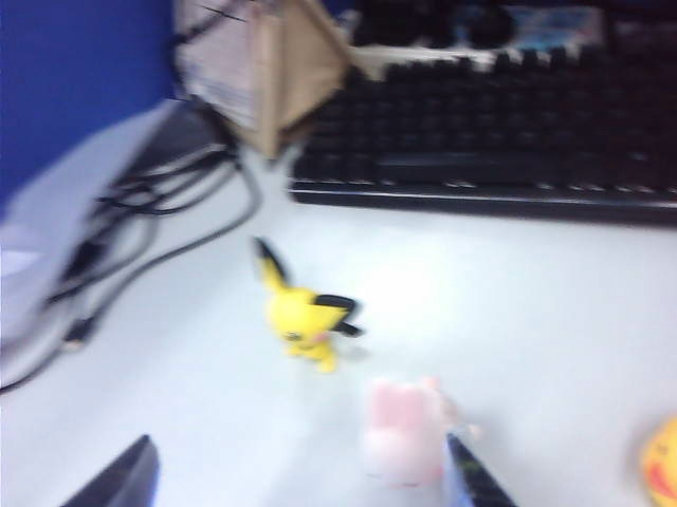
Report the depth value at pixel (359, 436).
230 mm
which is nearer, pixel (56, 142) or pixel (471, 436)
pixel (471, 436)
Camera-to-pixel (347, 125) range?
364 mm
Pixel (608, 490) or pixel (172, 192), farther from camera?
pixel (172, 192)
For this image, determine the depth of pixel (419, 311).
271 mm
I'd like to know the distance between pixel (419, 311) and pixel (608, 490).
119 mm
